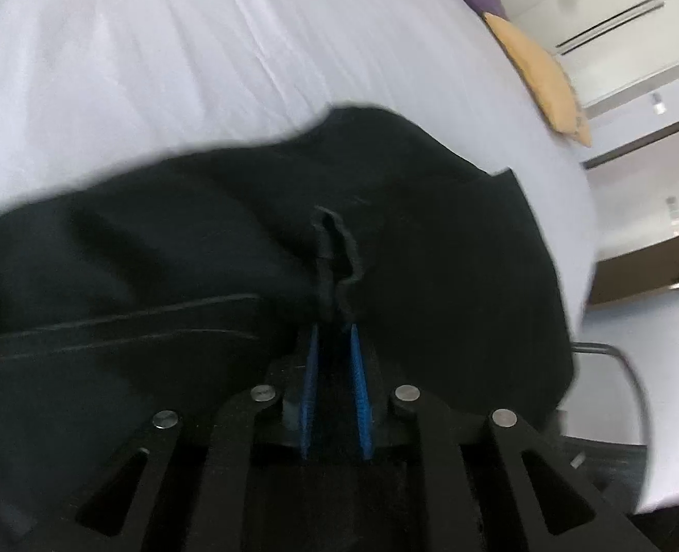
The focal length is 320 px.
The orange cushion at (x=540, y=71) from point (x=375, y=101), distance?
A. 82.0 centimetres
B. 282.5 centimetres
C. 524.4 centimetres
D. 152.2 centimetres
A.
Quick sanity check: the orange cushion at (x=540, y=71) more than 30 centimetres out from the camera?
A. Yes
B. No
A.
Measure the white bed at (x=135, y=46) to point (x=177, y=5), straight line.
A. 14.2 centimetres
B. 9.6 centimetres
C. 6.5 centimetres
C.
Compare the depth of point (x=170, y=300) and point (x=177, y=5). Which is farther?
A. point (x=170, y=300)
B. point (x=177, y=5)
B.
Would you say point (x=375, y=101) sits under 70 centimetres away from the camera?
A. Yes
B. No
A.
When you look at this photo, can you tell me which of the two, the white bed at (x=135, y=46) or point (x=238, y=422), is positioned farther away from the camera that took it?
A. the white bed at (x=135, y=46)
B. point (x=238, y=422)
A.
